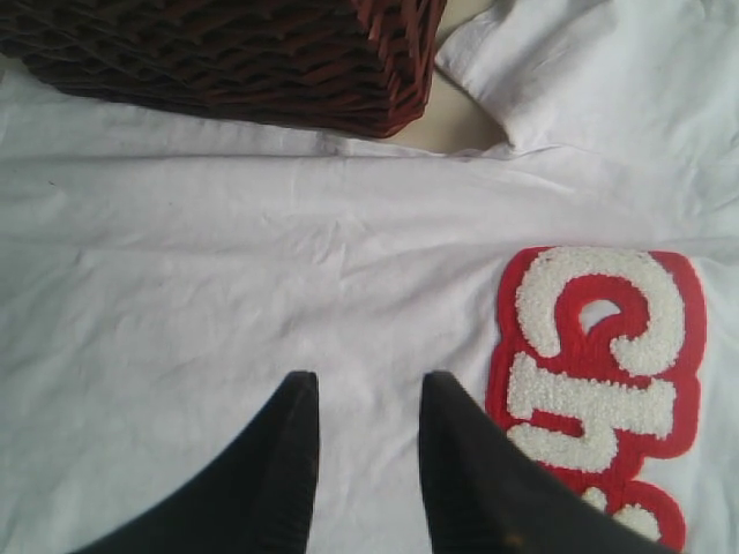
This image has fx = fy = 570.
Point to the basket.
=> (232, 52)
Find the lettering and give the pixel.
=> (594, 346)
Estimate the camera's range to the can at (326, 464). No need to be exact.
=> not in frame
